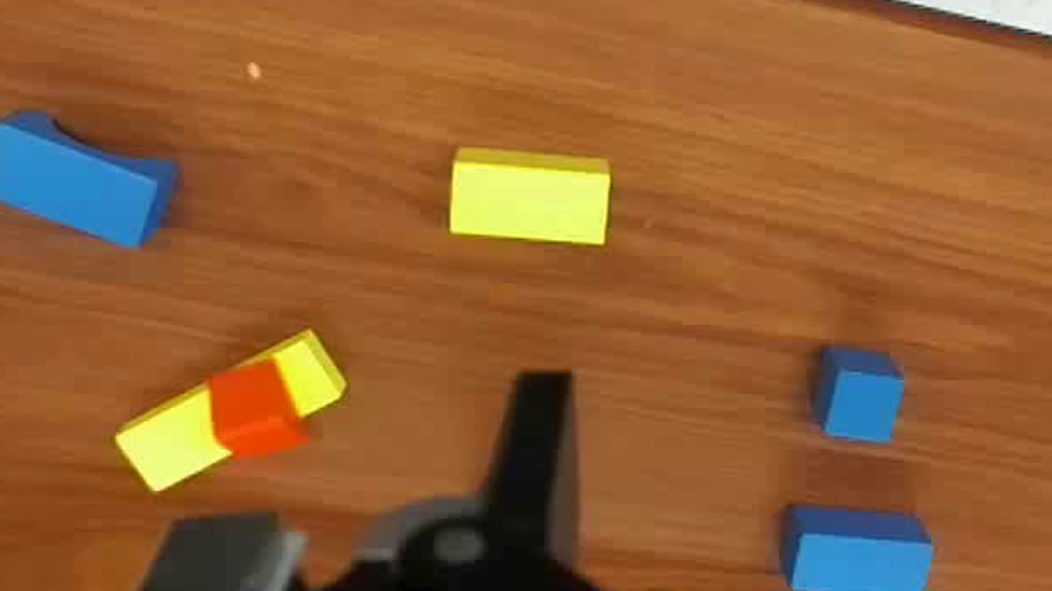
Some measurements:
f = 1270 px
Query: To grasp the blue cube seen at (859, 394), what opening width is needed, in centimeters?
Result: 3.7 centimeters
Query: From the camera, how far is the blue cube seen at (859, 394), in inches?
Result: 20.3 inches
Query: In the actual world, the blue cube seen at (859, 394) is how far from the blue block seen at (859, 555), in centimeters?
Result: 7.4 centimeters
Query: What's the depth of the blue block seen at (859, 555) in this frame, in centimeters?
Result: 53.9 centimeters
